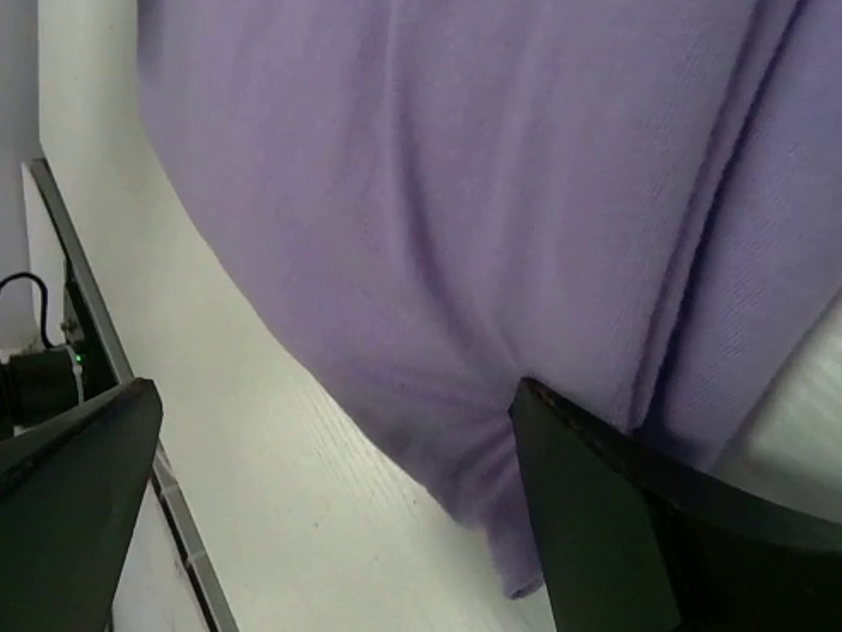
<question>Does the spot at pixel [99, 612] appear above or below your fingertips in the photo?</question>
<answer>Below</answer>
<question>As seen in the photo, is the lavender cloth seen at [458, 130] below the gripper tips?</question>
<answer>No</answer>
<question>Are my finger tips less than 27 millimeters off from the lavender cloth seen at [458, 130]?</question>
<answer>No</answer>
